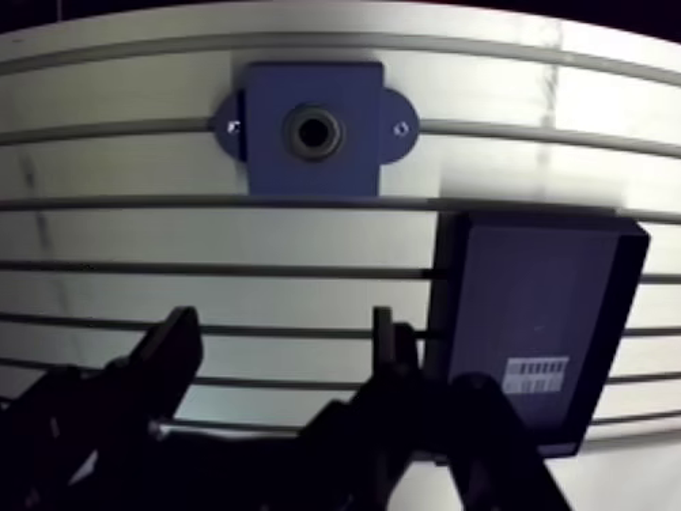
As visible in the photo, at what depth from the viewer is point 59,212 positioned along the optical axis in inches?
13.03

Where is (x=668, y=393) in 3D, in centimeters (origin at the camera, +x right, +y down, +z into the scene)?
(29.7, 12.5, 39.5)

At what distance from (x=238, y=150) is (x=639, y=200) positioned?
0.868ft

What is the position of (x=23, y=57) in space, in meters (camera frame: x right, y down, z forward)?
(-0.211, -0.131, 0.280)

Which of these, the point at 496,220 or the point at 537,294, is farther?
the point at 537,294

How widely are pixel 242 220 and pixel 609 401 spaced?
338 millimetres

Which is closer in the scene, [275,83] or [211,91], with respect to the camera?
[275,83]

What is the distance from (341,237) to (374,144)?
0.246 ft

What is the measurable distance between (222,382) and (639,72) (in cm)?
37.6

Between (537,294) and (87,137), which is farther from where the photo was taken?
(537,294)

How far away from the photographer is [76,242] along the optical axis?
341 millimetres

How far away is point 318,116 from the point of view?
26.7 centimetres

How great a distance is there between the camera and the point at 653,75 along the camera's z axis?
0.278m

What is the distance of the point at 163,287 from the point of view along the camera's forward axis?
35.4 centimetres

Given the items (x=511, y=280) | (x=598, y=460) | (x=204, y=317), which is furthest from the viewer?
(x=598, y=460)

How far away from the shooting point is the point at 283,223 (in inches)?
13.01

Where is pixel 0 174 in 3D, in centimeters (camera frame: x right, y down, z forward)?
(-24.8, -6.0, 31.7)

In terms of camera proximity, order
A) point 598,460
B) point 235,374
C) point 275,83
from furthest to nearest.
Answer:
1. point 598,460
2. point 235,374
3. point 275,83

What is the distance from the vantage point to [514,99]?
0.288m

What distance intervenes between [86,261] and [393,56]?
0.830 ft

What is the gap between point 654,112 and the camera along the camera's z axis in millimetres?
284

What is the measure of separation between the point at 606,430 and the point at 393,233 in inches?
11.23

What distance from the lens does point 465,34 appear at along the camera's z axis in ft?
0.892
